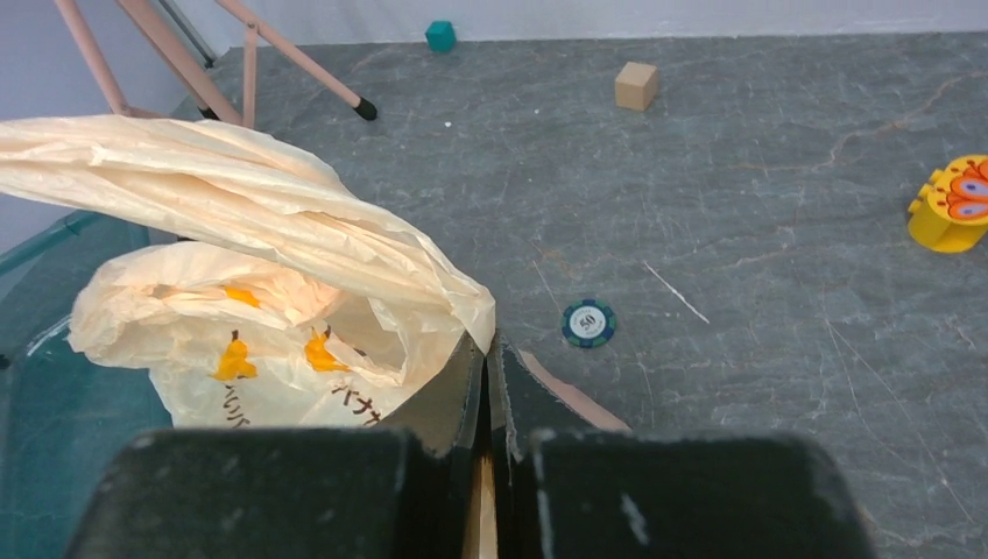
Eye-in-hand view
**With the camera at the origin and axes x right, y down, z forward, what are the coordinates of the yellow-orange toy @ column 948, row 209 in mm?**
(297, -47, 324)

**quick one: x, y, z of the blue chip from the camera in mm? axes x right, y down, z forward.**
(72, 27, 379)

